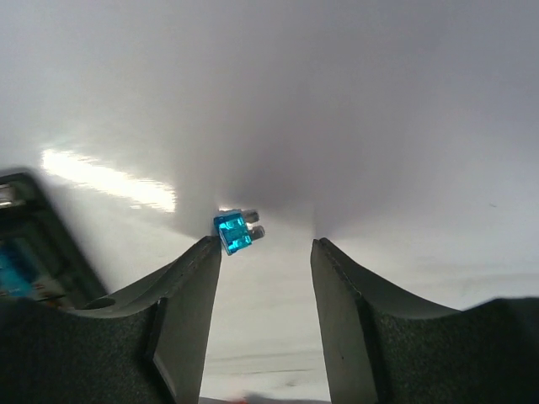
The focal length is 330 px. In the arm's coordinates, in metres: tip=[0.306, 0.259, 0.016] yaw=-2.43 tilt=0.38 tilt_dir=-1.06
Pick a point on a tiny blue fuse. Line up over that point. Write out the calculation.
Tiny blue fuse: at (232, 227)
Spot straight below the gripper: (259, 243)
Gap right in the picture: about -0.011 m
Gap up in the picture: about 0.013 m
Picture right, in the arm's axes = (cos(yaw), sin(yaw)) = (cos(-2.43), sin(-2.43)) = (-0.757, -0.653)
Picture up, in the arm's axes = (-sin(yaw), cos(yaw)) = (0.653, -0.757)
Move = gap right * picture right + gap up * picture up = -0.011 * (-0.757, -0.653) + 0.013 * (0.653, -0.757) = (0.017, -0.003) m
Target = tip + move = (0.306, 0.259) + (0.017, -0.003) = (0.323, 0.256) m
Length of the move = sqrt(0.017^2 + (-0.003)^2) = 0.017 m
Lined up before the move (within 0.02 m)? 0.017 < 0.02, so yes
